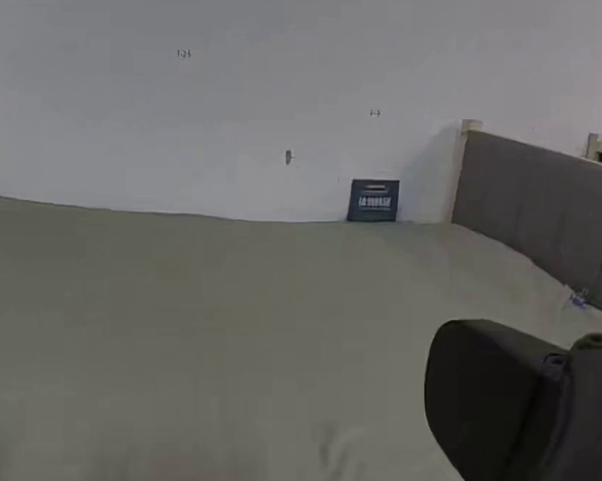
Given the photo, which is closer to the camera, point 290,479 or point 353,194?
point 290,479

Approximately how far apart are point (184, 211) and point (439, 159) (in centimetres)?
86.0

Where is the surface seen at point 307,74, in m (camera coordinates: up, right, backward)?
(0.480, 0.030, -1.138)

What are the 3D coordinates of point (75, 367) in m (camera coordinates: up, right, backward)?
(-0.194, -0.293, -0.504)

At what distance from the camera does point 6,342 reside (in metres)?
0.493

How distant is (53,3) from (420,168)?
127.0 centimetres

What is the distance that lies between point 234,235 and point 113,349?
1.791 ft

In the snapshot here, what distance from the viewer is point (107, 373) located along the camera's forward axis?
0.515 meters

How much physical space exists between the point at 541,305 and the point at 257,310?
0.588 metres

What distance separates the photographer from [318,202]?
1305 millimetres

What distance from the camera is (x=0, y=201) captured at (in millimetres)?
947

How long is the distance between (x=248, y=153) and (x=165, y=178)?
10.19 inches

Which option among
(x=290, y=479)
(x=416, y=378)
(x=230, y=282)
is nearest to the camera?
(x=290, y=479)

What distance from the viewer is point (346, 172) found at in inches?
50.87

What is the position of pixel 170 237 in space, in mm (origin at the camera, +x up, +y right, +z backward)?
(-1, -316, -977)

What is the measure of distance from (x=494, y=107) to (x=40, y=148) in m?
1.526

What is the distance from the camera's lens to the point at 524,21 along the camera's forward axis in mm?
1277

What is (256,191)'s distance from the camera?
1237mm

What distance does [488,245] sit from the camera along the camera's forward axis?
3.615 ft

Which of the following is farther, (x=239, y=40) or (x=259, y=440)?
(x=239, y=40)

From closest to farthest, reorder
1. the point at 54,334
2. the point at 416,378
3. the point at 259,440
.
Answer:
the point at 259,440 → the point at 54,334 → the point at 416,378

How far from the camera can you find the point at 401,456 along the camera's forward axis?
1.581 ft

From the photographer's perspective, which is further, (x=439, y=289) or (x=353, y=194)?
(x=353, y=194)
